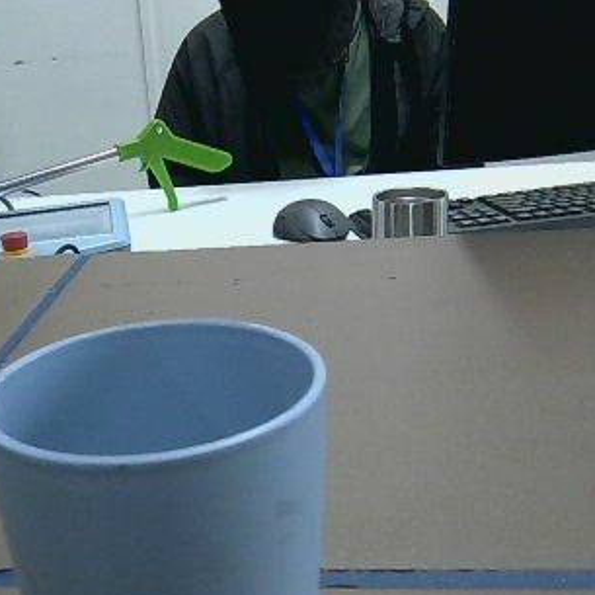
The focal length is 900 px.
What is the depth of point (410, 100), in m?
1.459
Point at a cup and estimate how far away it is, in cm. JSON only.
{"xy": [213, 523], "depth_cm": 17.4}
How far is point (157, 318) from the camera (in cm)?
55.5
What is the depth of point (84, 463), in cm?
16.8
